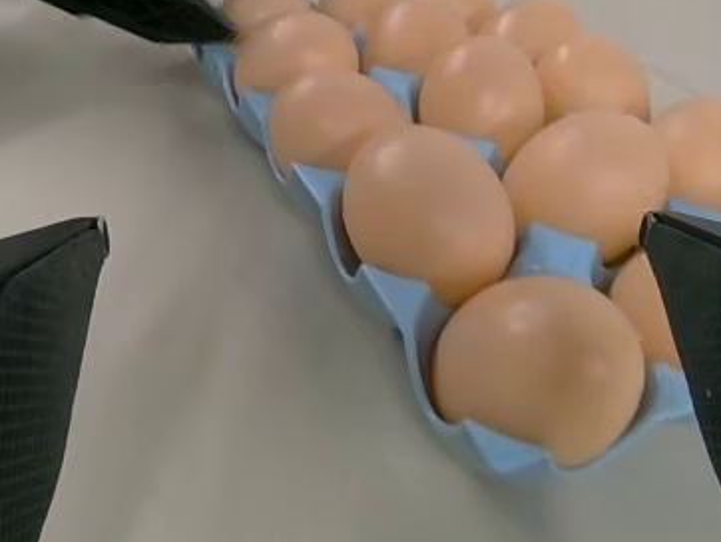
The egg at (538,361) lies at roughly 0.163 m from the camera.
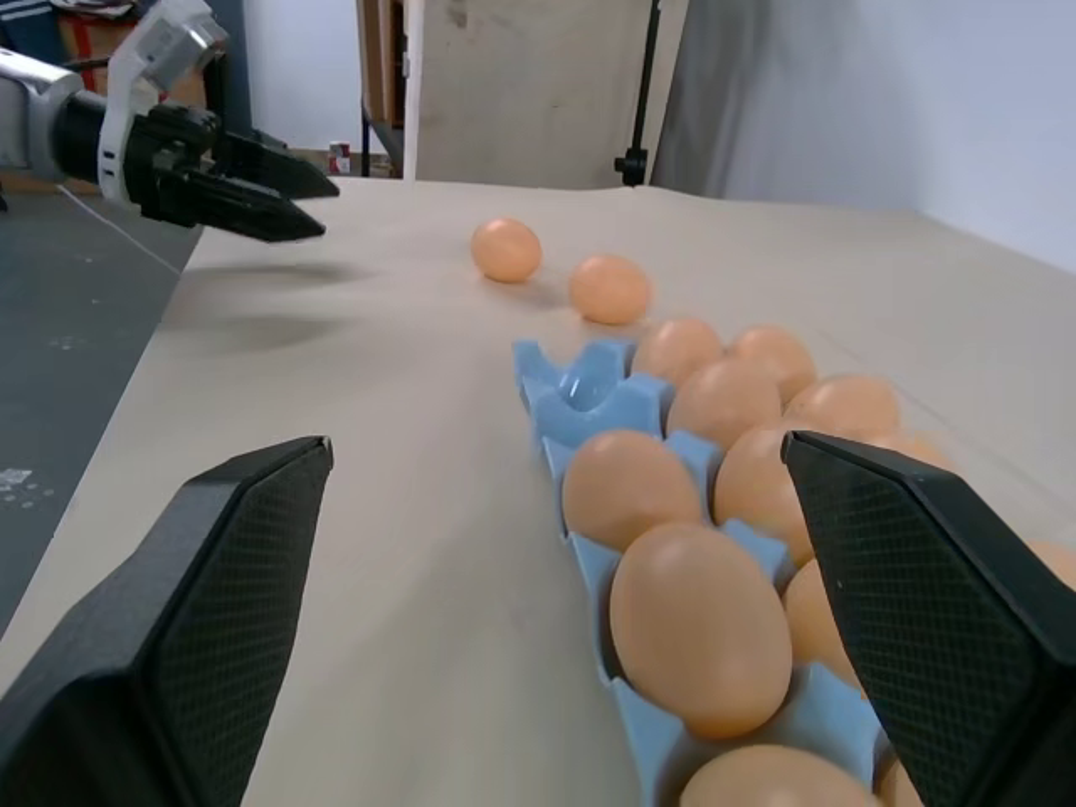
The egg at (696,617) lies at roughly 0.155 m from the camera.
